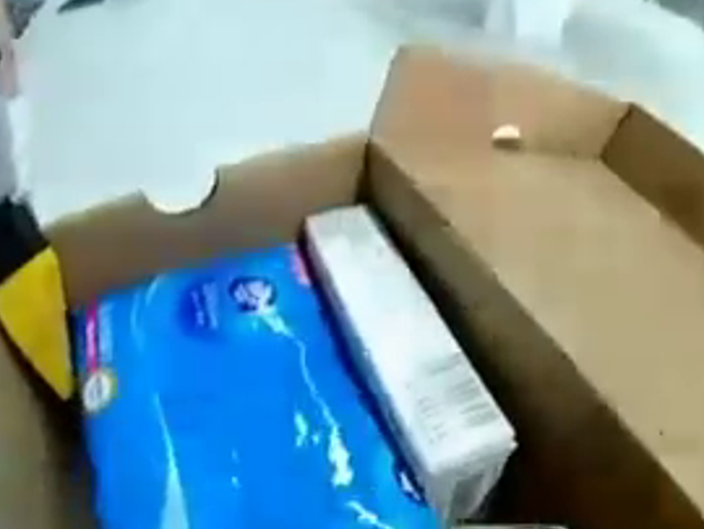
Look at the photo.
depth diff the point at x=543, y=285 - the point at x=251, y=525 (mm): 27
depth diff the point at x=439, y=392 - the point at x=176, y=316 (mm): -33
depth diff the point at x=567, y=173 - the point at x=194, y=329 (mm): 65
